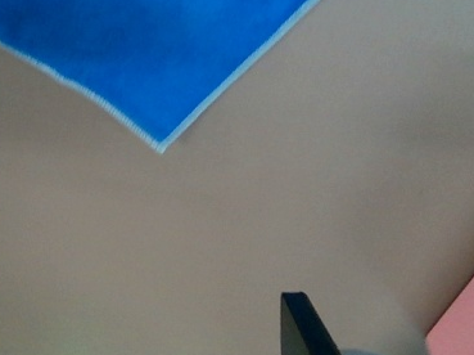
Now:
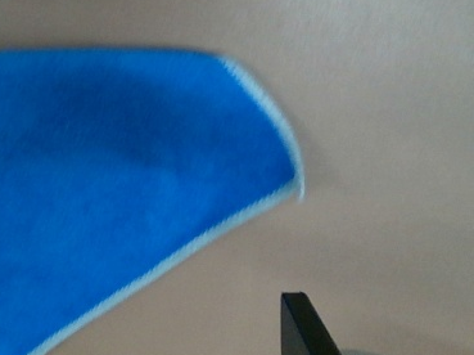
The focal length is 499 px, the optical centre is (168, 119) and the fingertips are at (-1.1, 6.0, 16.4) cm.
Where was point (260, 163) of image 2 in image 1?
out of view
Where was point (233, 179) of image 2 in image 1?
out of view
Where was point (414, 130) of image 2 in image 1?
out of view
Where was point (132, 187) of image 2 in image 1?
out of view
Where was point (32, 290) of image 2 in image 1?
[182, 66]
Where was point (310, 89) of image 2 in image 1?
out of view
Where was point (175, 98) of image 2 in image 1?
out of view
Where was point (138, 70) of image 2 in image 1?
out of view
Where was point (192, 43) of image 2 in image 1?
out of view
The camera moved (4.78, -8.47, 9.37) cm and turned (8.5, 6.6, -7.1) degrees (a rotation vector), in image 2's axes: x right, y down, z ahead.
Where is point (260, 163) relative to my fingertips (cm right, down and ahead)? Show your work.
Same point in image 1: out of view, so can't triangulate
Depth ≈ 24.9 cm
Right of the camera = (x - centre x) × depth / focal length = (260 - 168) × 24.9 / 499 = 4.6 cm
Down from the camera = (y - centre y) × depth / focal length = (163 - 119) × 24.9 / 499 = 2.2 cm
Offset = (right, down, depth) - fingertips = (4.6, 2.2, 24.9) - (-1.1, 6.0, 16.4) = (5.7, -3.8, 8.5) cm
Between the fingers? no
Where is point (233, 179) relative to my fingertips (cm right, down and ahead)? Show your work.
Same point in image 1: out of view, so can't triangulate
Depth ≈ 25.3 cm
Right of the camera = (x - centre x) × depth / focal length = (233 - 168) × 25.3 / 499 = 3.3 cm
Down from the camera = (y - centre y) × depth / focal length = (179 - 119) × 25.3 / 499 = 3.0 cm
Offset = (right, down, depth) - fingertips = (3.3, 3.0, 25.3) - (-1.1, 6.0, 16.4) = (4.4, -3.0, 8.9) cm
Between the fingers? no
